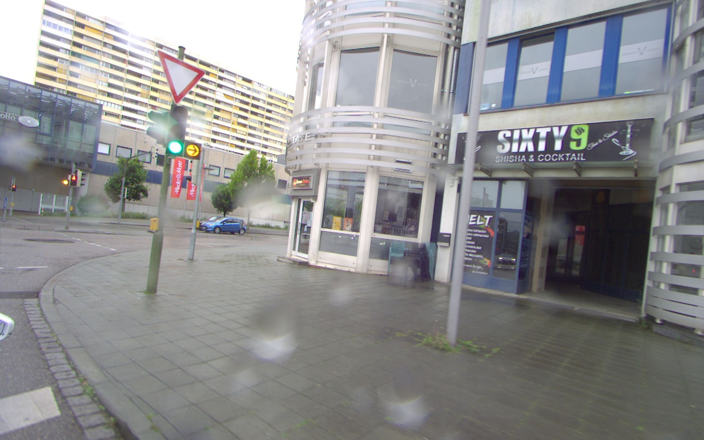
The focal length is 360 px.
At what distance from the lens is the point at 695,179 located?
6343 mm

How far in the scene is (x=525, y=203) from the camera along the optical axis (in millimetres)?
9804

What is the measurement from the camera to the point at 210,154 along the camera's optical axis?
181 feet

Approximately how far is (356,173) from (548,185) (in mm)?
5907

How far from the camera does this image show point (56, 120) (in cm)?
3736

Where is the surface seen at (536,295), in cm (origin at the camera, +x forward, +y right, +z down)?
(1027, 520, 179)

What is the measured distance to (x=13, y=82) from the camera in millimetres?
34692

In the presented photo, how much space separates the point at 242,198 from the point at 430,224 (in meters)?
35.4

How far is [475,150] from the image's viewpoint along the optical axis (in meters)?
4.80

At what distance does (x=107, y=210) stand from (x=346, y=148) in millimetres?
40914

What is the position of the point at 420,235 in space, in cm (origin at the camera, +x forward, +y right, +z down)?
(1183, 217, 17)

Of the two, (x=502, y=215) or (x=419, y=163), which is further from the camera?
(x=419, y=163)

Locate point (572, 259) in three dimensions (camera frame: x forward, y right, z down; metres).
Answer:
(15.96, 9.65, 1.24)

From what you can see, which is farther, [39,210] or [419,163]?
[39,210]

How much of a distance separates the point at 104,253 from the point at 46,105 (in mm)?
37365

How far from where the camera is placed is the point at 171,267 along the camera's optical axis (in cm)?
934

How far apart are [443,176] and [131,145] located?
164 ft

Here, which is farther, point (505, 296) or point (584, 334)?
point (505, 296)

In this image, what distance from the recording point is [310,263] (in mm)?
12357

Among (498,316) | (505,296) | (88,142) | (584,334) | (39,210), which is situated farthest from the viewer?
(39,210)

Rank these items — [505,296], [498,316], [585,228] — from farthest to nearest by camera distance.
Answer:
[585,228] → [505,296] → [498,316]

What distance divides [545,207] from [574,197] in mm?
6259

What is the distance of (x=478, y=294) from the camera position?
9294mm
